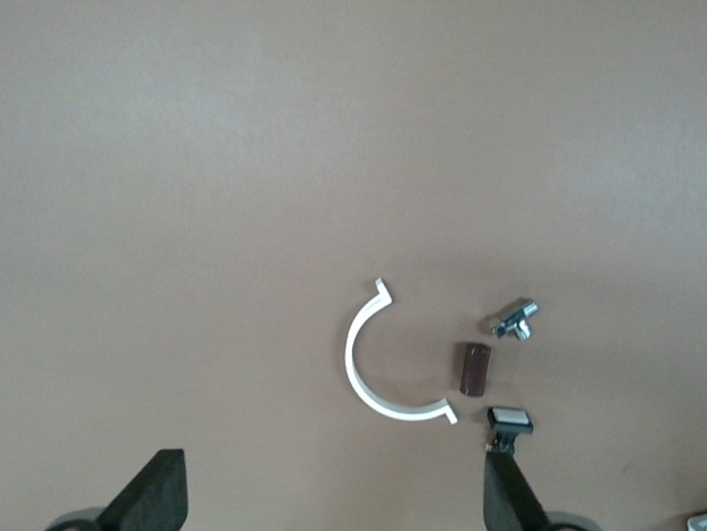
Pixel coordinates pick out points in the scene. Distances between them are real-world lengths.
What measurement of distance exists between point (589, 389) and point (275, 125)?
0.498m

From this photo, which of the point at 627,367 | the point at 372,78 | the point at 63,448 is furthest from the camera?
the point at 63,448

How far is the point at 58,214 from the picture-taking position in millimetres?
608

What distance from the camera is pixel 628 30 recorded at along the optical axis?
55.6 cm

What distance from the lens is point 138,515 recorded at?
118 millimetres

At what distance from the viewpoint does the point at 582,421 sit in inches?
24.87

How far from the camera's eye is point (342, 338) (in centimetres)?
62.3

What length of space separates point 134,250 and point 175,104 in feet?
0.578

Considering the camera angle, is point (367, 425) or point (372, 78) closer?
point (372, 78)

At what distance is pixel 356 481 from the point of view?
654 millimetres

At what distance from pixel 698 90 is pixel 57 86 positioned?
71.8cm

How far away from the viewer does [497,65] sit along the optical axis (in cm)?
56.7

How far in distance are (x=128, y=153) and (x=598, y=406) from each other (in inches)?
25.52

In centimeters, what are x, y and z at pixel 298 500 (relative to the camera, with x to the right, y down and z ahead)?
(-7.2, 31.1, 66.1)

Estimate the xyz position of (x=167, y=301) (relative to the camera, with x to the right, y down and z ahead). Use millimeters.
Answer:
(-226, 44, 622)

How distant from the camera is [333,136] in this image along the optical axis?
585 mm

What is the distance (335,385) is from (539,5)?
493 mm

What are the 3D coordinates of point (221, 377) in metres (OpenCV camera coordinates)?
(-0.165, 0.141, 0.636)

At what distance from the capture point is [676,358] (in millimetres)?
614

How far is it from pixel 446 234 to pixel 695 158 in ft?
0.978

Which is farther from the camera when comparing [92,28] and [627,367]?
[627,367]

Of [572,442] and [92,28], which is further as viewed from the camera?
[572,442]

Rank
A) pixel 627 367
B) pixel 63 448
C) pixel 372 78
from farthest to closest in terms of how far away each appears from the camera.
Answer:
pixel 63 448, pixel 627 367, pixel 372 78
